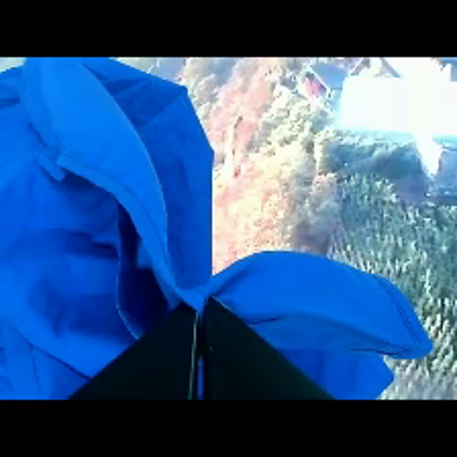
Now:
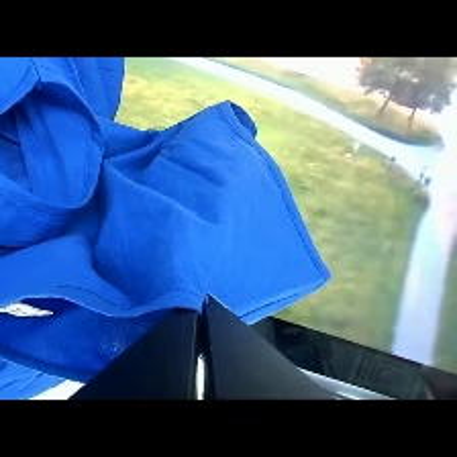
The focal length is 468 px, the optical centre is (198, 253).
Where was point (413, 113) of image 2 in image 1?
out of view
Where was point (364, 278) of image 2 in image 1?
out of view
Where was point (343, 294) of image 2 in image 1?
out of view
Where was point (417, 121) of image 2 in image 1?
out of view
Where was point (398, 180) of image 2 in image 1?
out of view
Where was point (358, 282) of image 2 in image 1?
out of view
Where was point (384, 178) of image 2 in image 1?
out of view
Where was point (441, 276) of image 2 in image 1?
out of view
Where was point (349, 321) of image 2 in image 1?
out of view
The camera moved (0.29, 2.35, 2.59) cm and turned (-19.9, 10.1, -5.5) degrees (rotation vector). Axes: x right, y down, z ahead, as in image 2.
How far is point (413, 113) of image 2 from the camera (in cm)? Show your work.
Same point in image 1: out of view, so can't triangulate
Estimated depth ≈ 34.2 cm
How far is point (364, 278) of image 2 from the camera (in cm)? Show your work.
Same point in image 1: out of view, so can't triangulate
Estimated depth ≈ 37.0 cm
